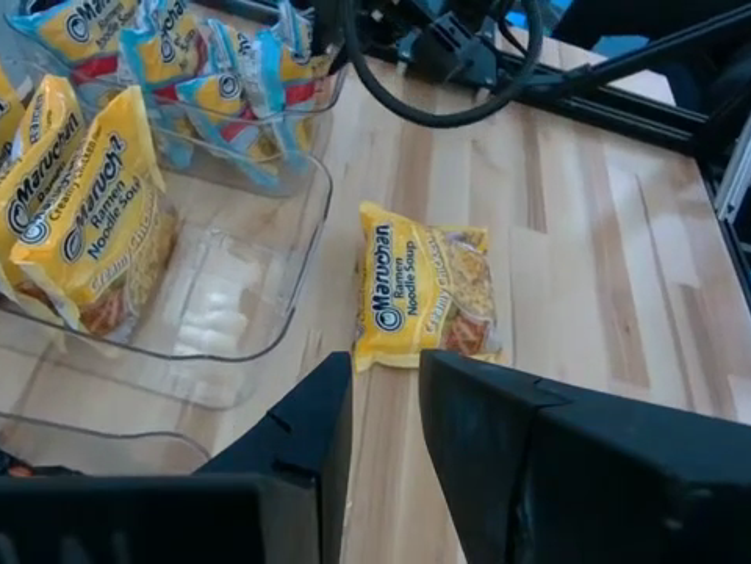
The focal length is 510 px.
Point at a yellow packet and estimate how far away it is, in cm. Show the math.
Pixel: (424, 307)
Opposite edges: (362, 286), (492, 286)
Size in the image = 492 − 362 = 130 px
Actual size ≈ 10.7 cm
Distance = focal length × actual size / size in the image = 510 × 10.7 / 130 = 42.0 cm
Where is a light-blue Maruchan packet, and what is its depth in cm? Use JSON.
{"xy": [165, 49], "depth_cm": 41.3}
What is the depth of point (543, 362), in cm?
43.8
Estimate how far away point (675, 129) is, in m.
0.674
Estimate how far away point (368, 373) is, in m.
0.396
